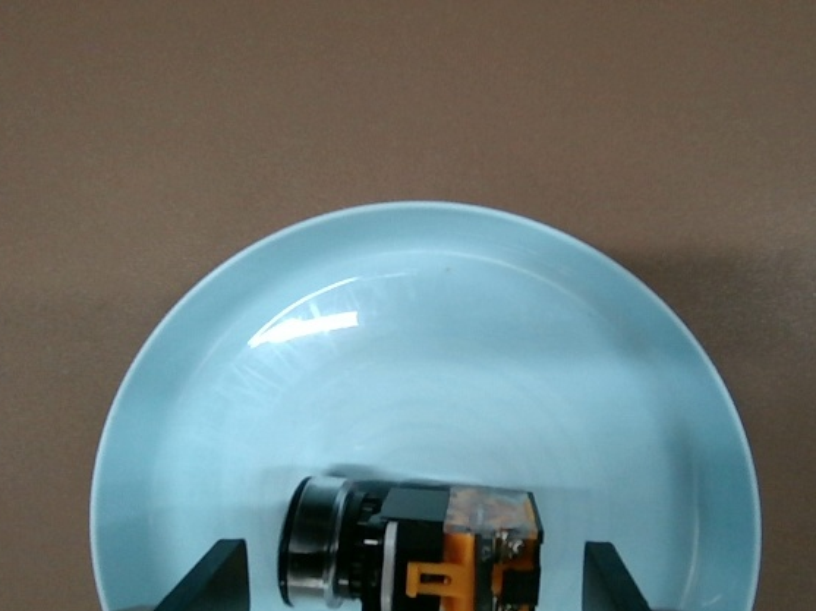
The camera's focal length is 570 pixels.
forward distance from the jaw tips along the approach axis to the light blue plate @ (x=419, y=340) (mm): 6
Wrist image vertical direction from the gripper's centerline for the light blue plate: up
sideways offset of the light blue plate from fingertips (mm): right: 1
